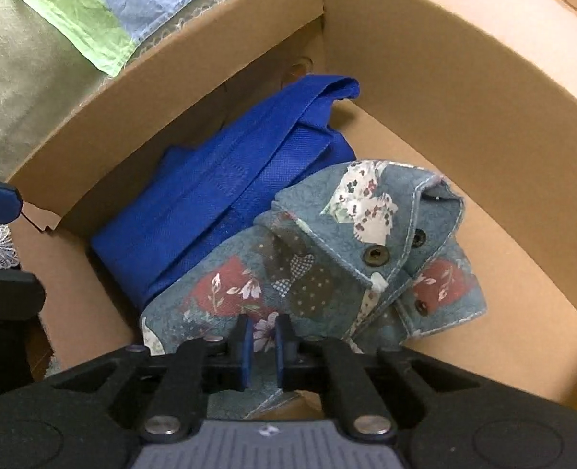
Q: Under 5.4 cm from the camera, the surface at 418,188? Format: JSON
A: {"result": false}
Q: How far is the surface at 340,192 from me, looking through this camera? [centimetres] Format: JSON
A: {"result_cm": 14}
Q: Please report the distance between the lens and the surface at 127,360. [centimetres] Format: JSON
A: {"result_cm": 8}
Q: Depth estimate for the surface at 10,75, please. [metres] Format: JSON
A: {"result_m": 0.18}
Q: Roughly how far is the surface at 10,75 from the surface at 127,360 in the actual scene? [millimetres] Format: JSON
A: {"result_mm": 235}
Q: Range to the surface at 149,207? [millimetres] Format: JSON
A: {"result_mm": 181}
